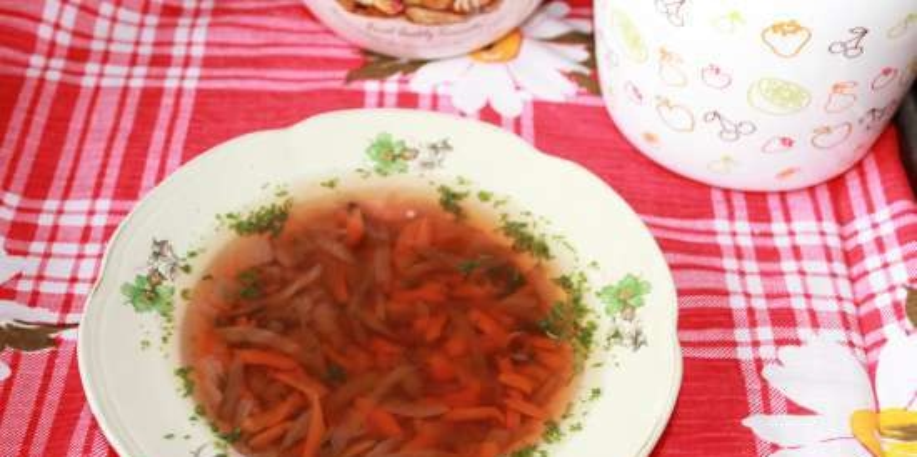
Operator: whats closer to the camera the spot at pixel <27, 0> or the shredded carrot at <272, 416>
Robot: Pretty sure it's the shredded carrot at <272, 416>.
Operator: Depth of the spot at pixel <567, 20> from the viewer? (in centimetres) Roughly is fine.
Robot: Roughly 93 centimetres.
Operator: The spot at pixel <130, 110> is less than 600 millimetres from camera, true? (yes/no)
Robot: no
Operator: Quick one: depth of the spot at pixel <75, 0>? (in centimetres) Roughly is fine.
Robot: Estimated at 91 centimetres.
